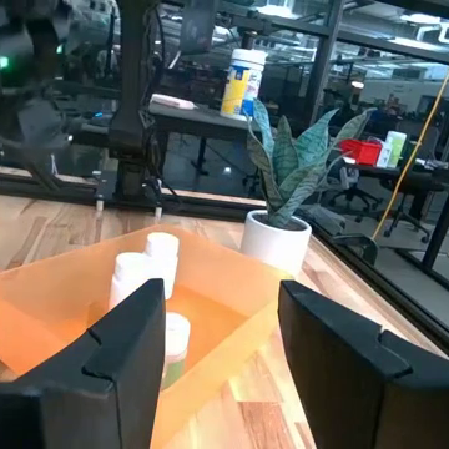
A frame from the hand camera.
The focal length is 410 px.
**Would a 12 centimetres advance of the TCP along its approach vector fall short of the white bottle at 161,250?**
yes

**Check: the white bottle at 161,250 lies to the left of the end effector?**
yes

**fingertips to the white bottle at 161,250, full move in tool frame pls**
3.8 centimetres to the left; 11.0 centimetres down; 27.5 centimetres forward

